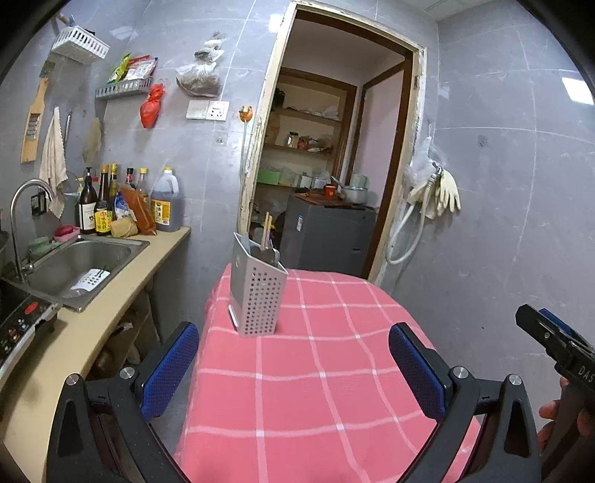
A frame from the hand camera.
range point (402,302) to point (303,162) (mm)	1684
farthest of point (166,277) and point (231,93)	point (166,277)
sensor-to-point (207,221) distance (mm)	912
